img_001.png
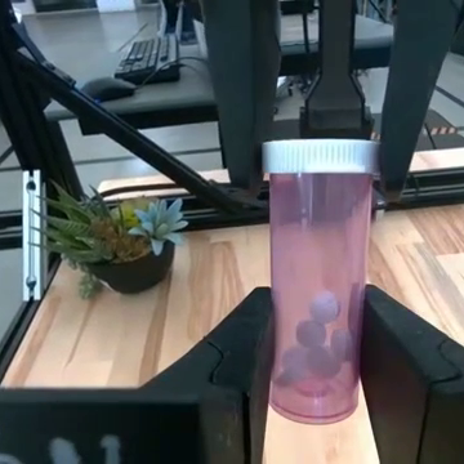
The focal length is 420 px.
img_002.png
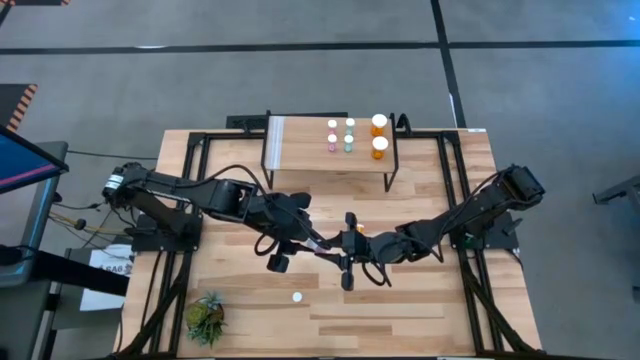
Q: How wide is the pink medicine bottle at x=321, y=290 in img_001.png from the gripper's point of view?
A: 2.1 cm
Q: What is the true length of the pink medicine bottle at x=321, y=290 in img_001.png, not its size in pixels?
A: 6.3 cm
